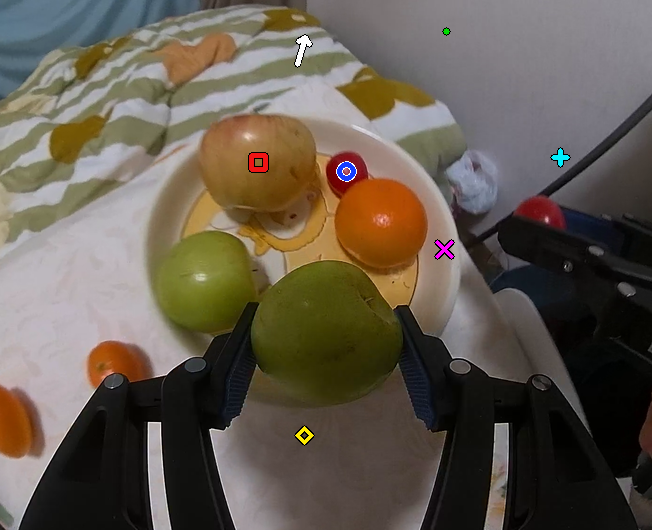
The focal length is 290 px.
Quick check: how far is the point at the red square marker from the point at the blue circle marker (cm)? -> They're about 7.2 centimeters apart.
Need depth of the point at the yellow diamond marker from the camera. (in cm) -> 15.0 centimeters from the camera.
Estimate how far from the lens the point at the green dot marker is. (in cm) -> The camera is 48.9 centimeters from the point at the green dot marker.
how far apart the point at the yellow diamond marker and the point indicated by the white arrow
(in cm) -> They're about 84.9 centimeters apart.
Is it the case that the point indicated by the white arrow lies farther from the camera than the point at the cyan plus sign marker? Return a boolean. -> True
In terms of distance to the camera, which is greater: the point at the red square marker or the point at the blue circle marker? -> The point at the blue circle marker is more distant.
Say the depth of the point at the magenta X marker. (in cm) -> Roughly 17.6 centimeters from the viewpoint.
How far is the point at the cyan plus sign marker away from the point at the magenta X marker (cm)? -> Somewhere around 52.8 centimeters.
